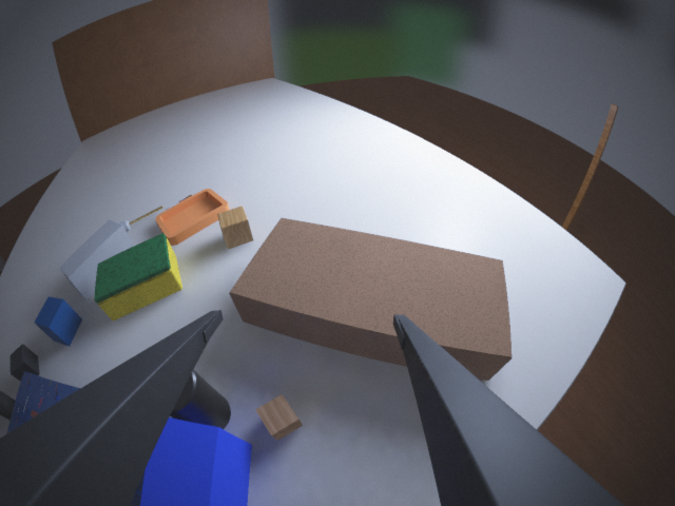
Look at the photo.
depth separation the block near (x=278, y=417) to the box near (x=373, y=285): 52mm
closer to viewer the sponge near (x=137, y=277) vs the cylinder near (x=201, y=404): the cylinder
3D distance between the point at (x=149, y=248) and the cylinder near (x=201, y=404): 192mm
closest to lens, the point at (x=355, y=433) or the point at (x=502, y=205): the point at (x=355, y=433)
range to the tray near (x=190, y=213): 361mm
